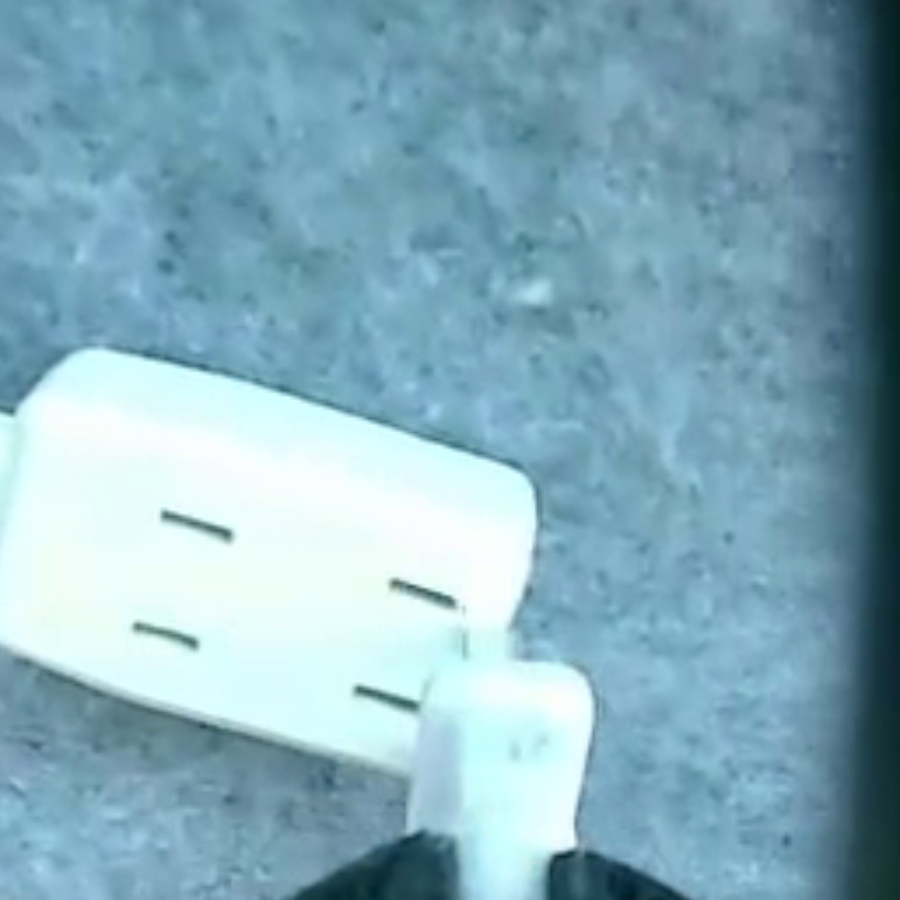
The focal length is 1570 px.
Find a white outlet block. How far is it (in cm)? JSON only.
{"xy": [239, 579], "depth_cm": 14.9}
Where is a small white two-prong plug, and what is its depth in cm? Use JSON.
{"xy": [506, 754], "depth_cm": 13.8}
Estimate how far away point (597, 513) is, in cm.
16.5
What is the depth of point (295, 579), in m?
0.149
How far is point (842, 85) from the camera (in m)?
0.146
